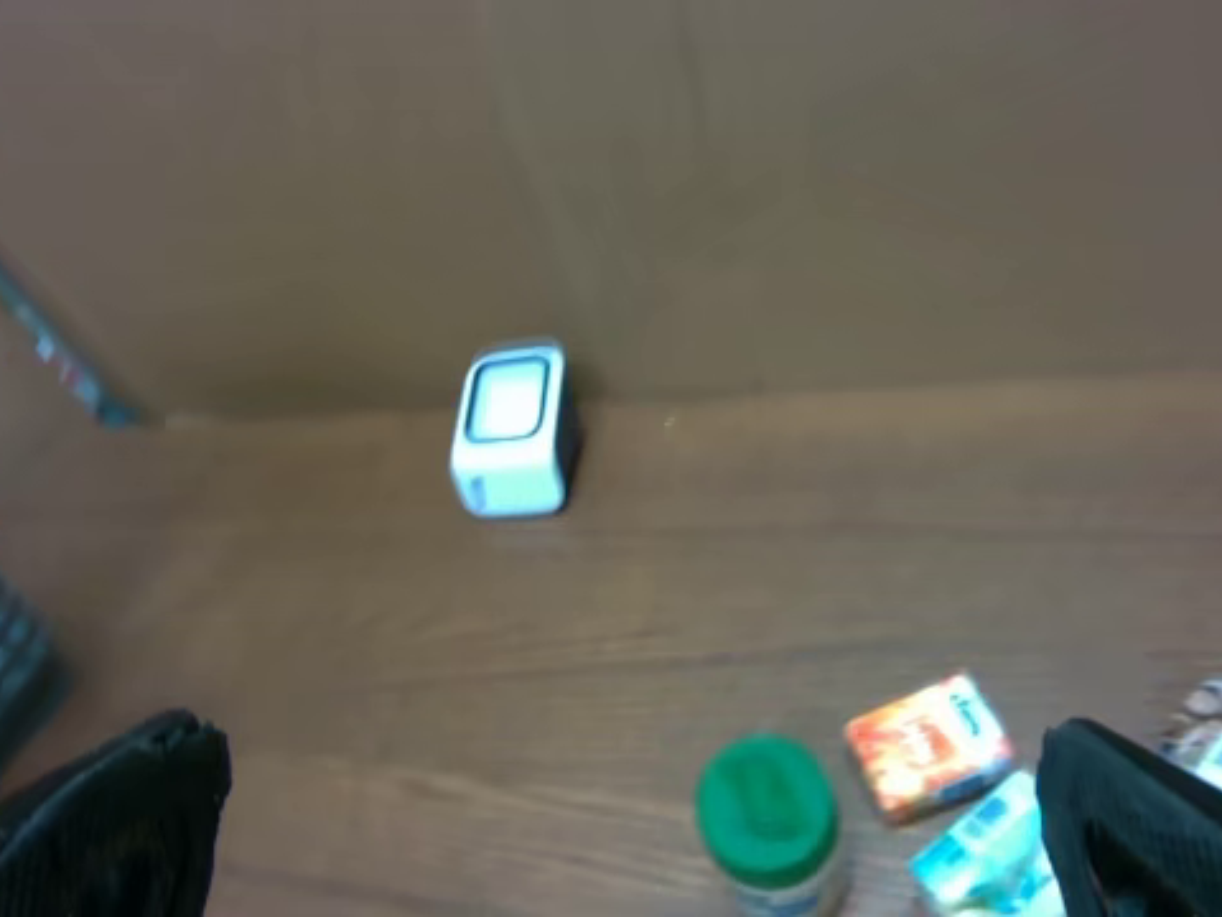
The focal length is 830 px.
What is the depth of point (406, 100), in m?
0.630
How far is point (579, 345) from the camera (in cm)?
75.7
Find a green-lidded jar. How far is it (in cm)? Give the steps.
Location: (765, 798)
Edge pixels: (703, 839), (838, 817)
Apparent size = √((838 − 703)² + (839 − 817)²) = 137 px
Actual size ≈ 6.3 cm
Depth = focal length × actual size ÷ apparent size = 830 × 6.3 ÷ 137 = 38.2 cm
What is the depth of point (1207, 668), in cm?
45.7
